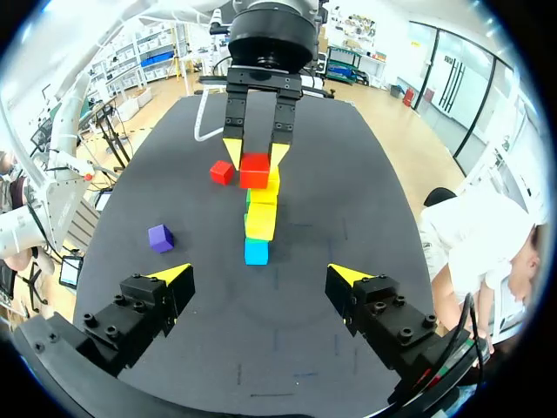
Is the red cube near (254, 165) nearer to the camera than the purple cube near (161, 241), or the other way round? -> the red cube
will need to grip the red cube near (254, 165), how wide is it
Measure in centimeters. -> around 3.0 centimeters
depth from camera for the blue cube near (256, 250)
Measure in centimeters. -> around 23.4 centimeters
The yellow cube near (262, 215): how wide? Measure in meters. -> around 0.031 meters
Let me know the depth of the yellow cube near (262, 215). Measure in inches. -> around 7.7 inches
